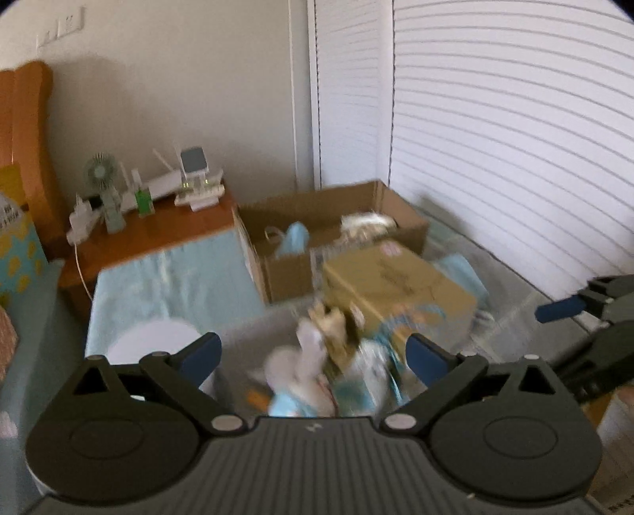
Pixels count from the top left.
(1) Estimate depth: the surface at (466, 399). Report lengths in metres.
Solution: Approximately 0.072 metres
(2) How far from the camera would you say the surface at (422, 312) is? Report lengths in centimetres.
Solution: Approximately 23.5 centimetres
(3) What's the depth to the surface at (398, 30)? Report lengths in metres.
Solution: Approximately 0.408 metres
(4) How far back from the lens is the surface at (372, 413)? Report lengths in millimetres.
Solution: Approximately 211 millimetres
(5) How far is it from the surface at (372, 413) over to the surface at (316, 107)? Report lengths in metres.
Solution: Approximately 0.930 metres
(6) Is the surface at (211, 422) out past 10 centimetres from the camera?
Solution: No
